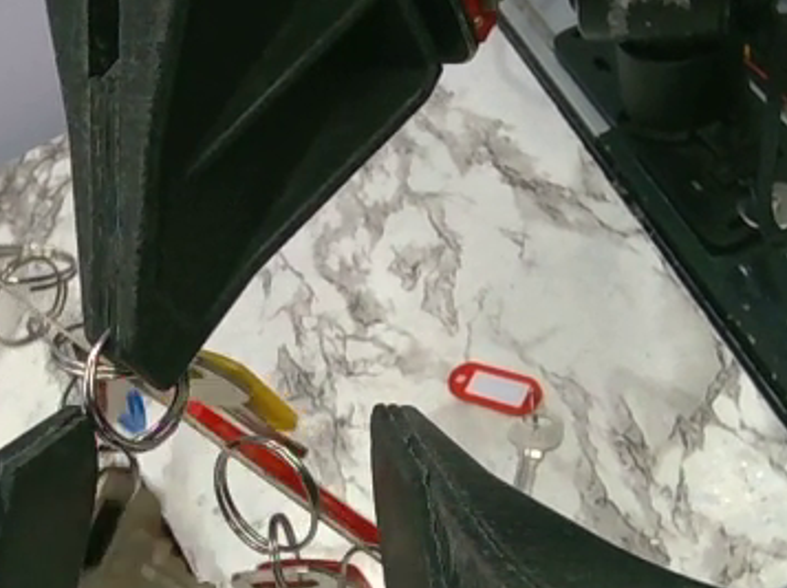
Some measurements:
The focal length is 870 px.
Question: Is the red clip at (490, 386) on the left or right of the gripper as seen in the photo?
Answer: right

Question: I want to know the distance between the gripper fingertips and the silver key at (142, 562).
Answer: 3.7 cm

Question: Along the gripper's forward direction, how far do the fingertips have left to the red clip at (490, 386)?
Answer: 17.3 cm

